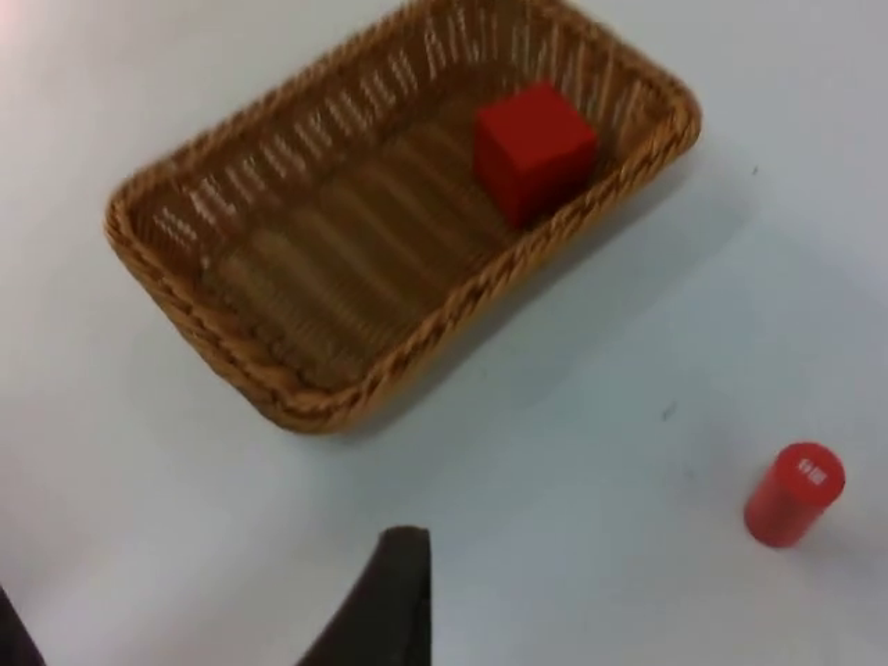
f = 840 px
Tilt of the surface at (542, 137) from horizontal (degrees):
2
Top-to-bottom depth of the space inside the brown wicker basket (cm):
5
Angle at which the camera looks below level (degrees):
58
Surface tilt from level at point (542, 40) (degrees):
73
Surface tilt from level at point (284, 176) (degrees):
64
